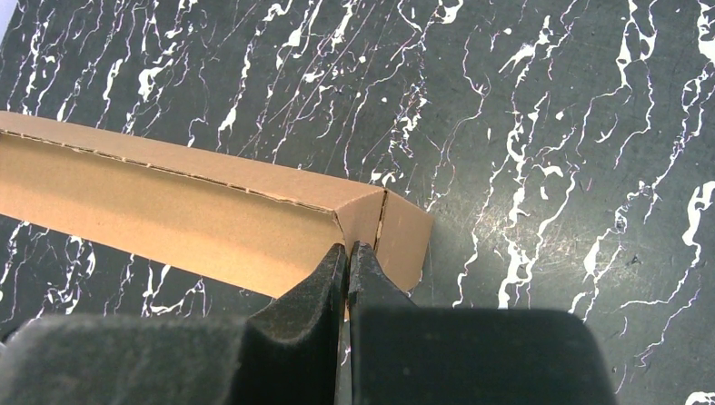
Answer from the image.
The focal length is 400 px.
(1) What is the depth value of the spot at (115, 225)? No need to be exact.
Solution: Around 22 cm
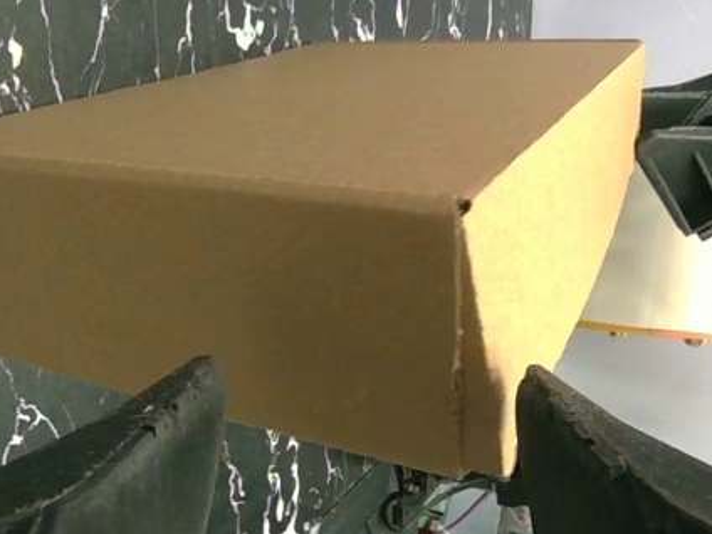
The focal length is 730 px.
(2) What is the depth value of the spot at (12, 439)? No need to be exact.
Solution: Around 27 cm
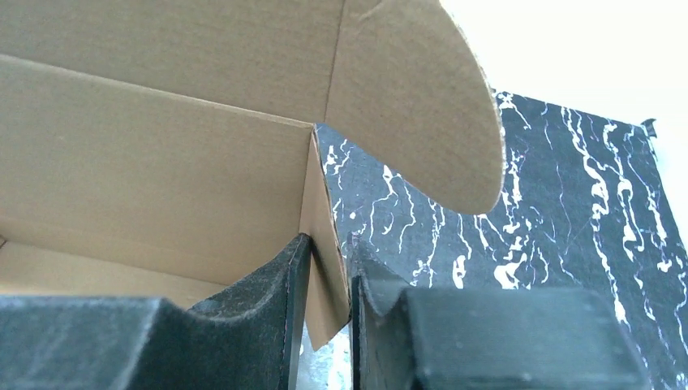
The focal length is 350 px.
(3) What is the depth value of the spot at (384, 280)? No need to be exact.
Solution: Around 9 cm
